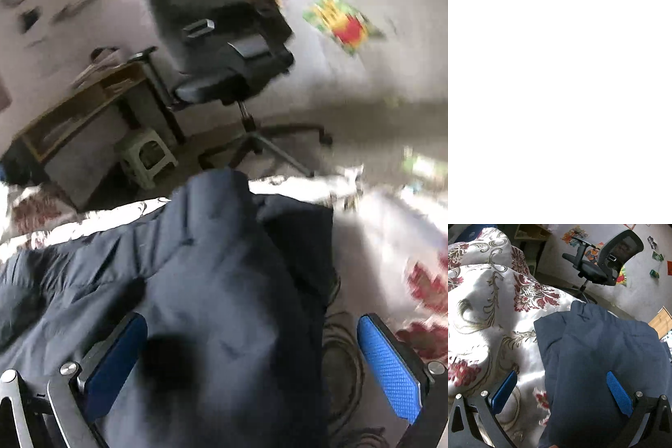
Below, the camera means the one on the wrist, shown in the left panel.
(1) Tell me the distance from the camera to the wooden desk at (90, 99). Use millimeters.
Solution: Approximately 954mm.
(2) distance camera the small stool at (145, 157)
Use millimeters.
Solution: Approximately 1365mm.
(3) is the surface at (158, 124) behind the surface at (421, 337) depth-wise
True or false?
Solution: True.
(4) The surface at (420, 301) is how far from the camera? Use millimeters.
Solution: Approximately 107mm.
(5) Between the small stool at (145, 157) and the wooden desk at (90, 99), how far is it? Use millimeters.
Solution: Approximately 498mm.
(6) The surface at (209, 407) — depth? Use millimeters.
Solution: Approximately 78mm.
